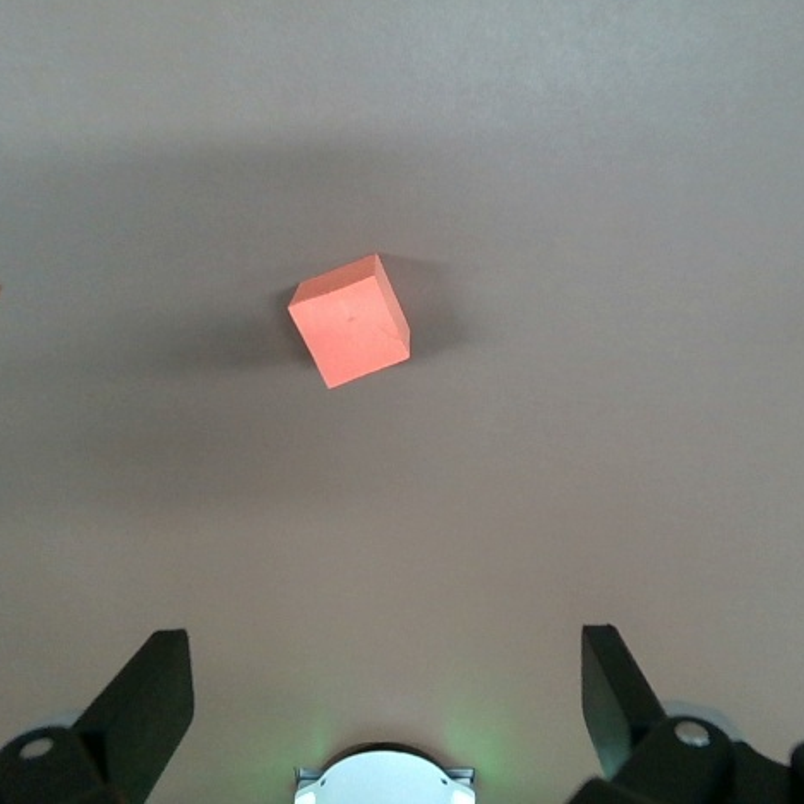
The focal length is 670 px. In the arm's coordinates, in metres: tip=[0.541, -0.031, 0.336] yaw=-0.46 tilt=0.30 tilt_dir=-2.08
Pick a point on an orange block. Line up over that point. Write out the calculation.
Orange block: at (352, 323)
Going straight down, the gripper lands at: (417, 285)
Error right in the image: about -0.040 m
Error up in the image: about -0.009 m
Image right, in the arm's axes = (cos(yaw), sin(yaw)) = (cos(-0.46), sin(-0.46)) = (0.896, -0.444)
Image up, in the arm's axes = (-sin(yaw), cos(yaw)) = (0.444, 0.896)
Move = error right * image right + error up * image up = -0.040 * (0.896, -0.444) + (-0.009) * (0.444, 0.896) = (-0.040, 0.010) m
New position = tip + move = (0.541, -0.031) + (-0.040, 0.010) = (0.501, -0.021) m
Distance to move = sqrt((-0.040)^2 + 0.010^2) = 0.041 m
Lined up before moving (within 0.02 m)? 0.041 >= 0.02, so no
